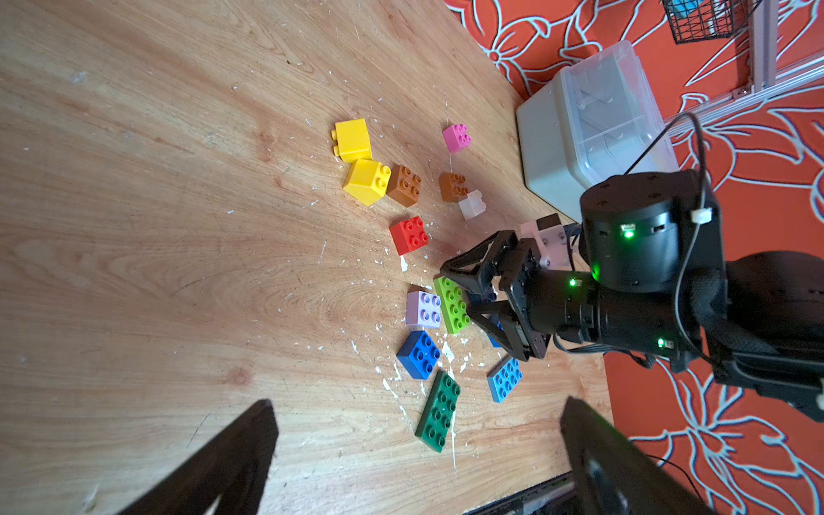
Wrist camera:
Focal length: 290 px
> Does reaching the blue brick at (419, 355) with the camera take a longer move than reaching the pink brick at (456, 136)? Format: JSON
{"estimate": "no"}
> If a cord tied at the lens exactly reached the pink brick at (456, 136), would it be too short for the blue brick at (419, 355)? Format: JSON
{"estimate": "no"}
